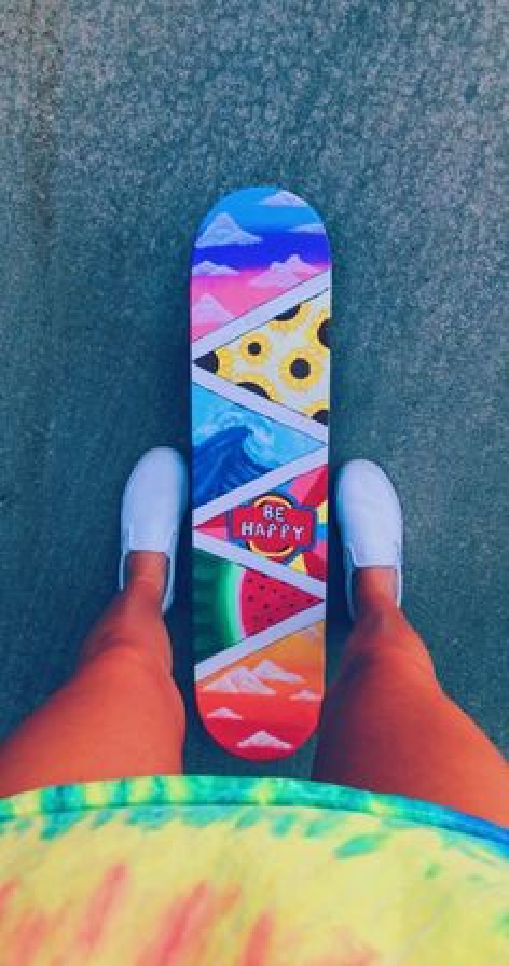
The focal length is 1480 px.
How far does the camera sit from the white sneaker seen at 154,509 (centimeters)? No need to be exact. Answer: 207 centimeters
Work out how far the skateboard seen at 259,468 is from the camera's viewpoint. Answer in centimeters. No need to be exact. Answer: 206 centimeters
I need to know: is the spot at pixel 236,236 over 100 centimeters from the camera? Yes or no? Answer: yes
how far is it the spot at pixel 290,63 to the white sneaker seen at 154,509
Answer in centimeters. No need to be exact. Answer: 64 centimeters
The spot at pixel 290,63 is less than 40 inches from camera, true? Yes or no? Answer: no
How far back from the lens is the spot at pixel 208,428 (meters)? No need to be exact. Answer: 2.05 meters
